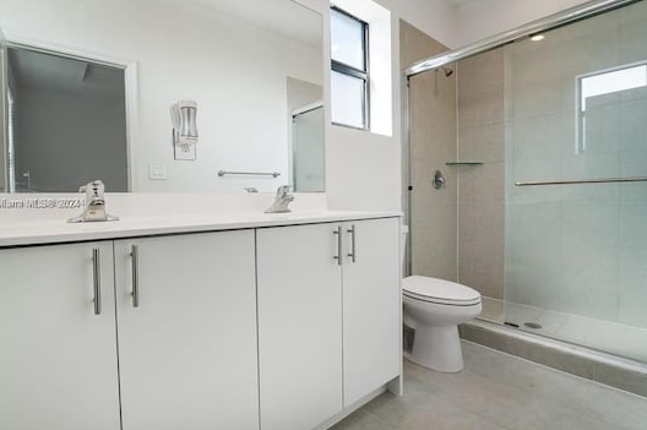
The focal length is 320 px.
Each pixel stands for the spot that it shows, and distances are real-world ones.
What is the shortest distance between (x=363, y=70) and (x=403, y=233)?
4.26 ft

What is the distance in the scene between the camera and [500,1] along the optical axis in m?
2.54

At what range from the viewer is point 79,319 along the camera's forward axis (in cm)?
74

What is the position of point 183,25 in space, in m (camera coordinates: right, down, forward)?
(-0.60, -0.81, 1.31)

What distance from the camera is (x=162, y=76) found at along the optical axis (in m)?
1.26

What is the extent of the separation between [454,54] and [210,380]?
2.37m

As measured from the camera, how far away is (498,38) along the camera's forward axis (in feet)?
6.72

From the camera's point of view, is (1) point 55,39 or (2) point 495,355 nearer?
(1) point 55,39

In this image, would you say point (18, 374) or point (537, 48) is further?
point (537, 48)

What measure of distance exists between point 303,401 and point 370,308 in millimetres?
457

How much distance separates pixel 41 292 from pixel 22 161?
0.57 meters

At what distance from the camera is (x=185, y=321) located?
0.89 m

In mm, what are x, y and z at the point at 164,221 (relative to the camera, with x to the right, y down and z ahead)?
(-524, 19, 1041)

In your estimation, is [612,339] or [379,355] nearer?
[379,355]

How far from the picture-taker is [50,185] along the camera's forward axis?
1.04 m

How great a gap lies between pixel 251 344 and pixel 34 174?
894 mm

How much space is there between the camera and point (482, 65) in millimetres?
2613

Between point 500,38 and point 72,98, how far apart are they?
2.36m

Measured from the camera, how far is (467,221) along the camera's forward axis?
2.82 metres

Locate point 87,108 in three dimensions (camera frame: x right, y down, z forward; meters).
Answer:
(-0.84, -0.38, 1.11)

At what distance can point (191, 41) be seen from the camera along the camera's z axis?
1336 millimetres

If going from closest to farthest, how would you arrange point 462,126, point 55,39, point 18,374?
point 18,374 < point 55,39 < point 462,126

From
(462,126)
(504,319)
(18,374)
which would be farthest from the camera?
(462,126)
